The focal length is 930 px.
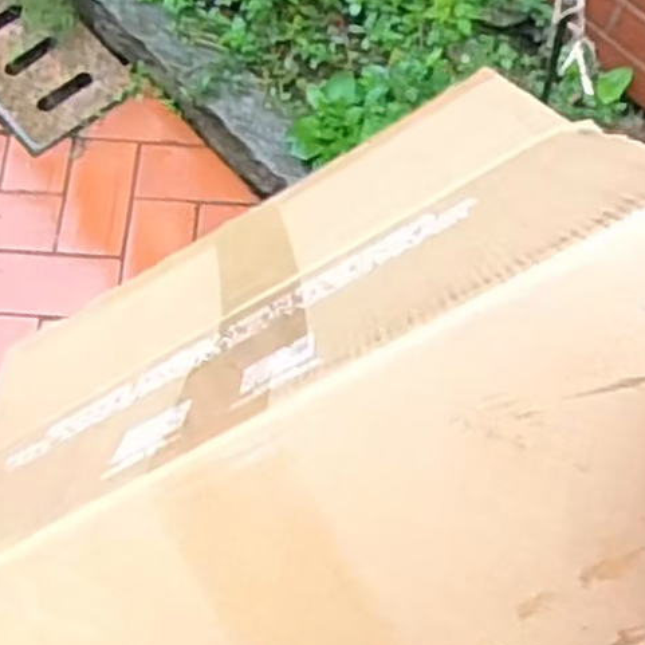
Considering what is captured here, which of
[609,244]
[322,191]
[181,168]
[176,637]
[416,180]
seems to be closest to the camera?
[609,244]

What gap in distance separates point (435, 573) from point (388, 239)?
0.590ft

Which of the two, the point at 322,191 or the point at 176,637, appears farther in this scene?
the point at 322,191

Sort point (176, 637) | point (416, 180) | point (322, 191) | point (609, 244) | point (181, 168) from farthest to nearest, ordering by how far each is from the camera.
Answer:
1. point (181, 168)
2. point (322, 191)
3. point (416, 180)
4. point (176, 637)
5. point (609, 244)

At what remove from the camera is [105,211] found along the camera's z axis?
4.414 ft

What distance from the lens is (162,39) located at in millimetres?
1356

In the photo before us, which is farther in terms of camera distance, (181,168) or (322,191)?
(181,168)

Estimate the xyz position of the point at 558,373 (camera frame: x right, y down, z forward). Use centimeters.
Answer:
(7.5, 1.6, 29.8)

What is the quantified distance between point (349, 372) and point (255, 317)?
0.487 ft

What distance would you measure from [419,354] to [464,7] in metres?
1.083

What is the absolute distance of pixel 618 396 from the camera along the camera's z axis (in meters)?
0.297

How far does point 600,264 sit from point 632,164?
6.1 cm

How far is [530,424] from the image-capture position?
301mm

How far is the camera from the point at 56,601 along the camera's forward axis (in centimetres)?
32.2

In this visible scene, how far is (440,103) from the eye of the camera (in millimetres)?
565

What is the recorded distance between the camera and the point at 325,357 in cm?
32.6

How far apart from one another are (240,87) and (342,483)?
1096 mm

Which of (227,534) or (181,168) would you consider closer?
(227,534)

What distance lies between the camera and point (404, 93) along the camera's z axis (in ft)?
4.108

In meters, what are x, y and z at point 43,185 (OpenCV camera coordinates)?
(-0.413, -0.203, 1.362)

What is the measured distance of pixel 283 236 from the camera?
21.32 inches

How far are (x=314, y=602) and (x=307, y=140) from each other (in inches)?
39.13

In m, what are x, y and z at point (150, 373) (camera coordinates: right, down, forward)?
(-0.085, 0.025, 0.459)
